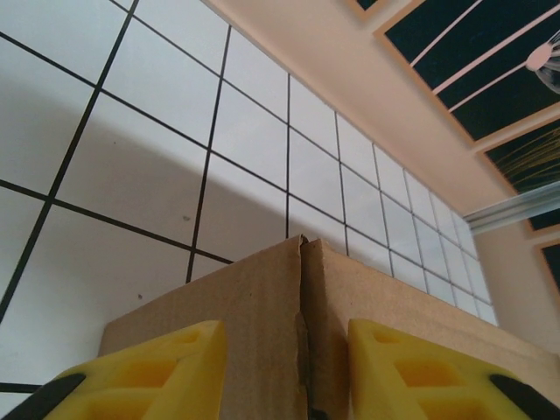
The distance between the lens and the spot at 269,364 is 9.8 cm.
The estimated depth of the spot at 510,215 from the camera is 80.5 cm.
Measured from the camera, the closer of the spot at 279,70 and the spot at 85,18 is the spot at 85,18.
